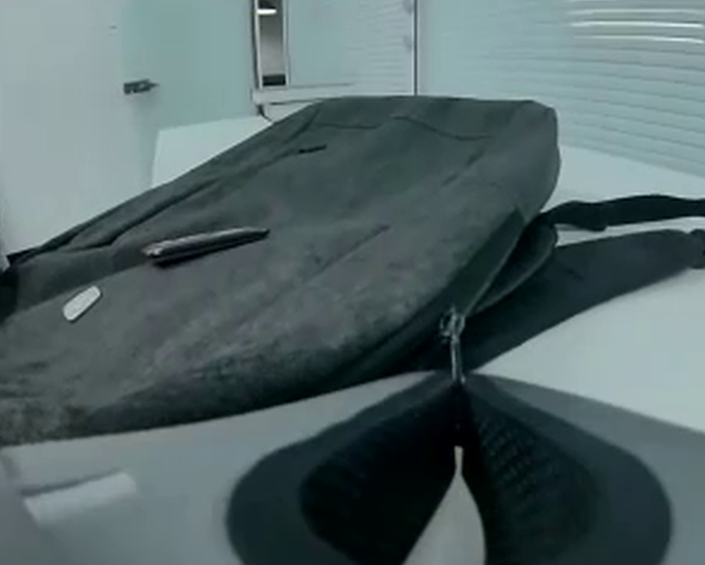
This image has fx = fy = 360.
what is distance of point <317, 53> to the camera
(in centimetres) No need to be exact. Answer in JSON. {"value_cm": 133}
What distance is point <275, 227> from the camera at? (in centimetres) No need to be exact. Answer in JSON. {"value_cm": 23}
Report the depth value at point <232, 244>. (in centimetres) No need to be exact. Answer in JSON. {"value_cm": 21}
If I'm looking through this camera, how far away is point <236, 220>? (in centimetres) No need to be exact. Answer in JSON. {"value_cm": 26}
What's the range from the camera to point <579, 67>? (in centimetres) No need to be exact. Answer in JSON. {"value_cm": 44}
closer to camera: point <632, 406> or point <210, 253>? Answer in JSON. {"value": "point <632, 406>"}
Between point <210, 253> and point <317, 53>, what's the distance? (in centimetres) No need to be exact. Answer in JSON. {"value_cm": 146}
